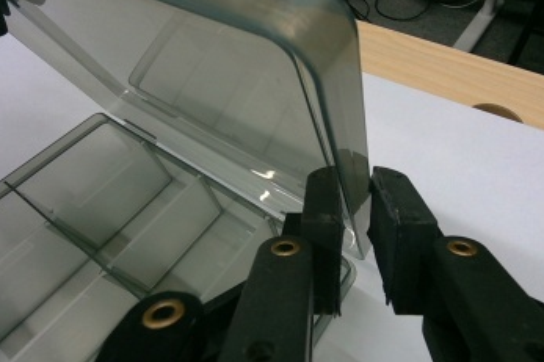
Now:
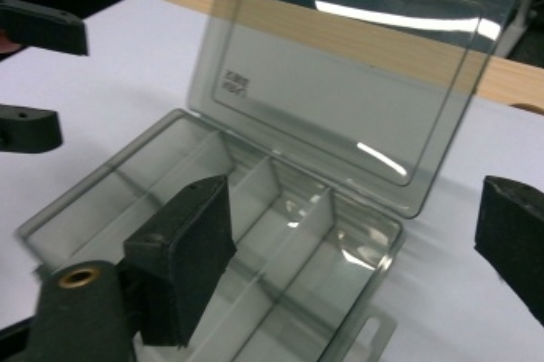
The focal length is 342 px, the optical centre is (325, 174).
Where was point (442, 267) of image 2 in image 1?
hidden
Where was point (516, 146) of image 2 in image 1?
[480, 154]
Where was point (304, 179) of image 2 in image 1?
[242, 202]
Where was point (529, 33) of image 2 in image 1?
[495, 22]
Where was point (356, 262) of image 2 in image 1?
hidden
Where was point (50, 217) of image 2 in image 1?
out of view
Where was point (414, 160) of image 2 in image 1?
hidden
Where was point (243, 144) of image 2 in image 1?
[173, 159]
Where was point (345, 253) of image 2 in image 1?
hidden
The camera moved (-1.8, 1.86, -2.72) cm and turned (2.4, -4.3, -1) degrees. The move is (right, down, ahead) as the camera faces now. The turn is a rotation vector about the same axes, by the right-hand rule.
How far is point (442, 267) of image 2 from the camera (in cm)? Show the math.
In image 1: hidden, so can't triangulate
Estimated depth ~ 20.7 cm
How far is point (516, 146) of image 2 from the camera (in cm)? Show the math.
In image 1: (480, 154)
Lens distortion: small
With the camera's turn undone = (480, 154) rotated by (-2.4, 4.3, 1) degrees = (512, 171)
Shift in y = 171 - 146 = 25 px
Pixels from centre = 171 - 174 = -3 px
Depth = (focal length * move down - pixels from centre * move ahead) / shift = (342 * 1.86 - (-3) * (-2.72)) / 25 = (636.12 - 8.16) / 25 = 627.96 / 25 = 25.1 cm
